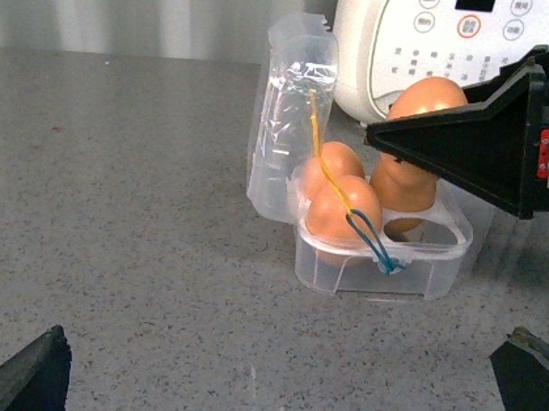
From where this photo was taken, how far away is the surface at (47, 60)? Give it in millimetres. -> Depth: 698 mm.
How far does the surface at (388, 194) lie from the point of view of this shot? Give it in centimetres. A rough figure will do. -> The camera is 32 cm from the surface at (388, 194).
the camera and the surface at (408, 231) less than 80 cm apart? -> yes
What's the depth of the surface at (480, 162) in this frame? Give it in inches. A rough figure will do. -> It's roughly 10 in from the lens.
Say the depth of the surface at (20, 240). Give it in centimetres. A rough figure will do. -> About 33 cm.
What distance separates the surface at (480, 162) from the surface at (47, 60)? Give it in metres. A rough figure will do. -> They're about 0.63 m apart.
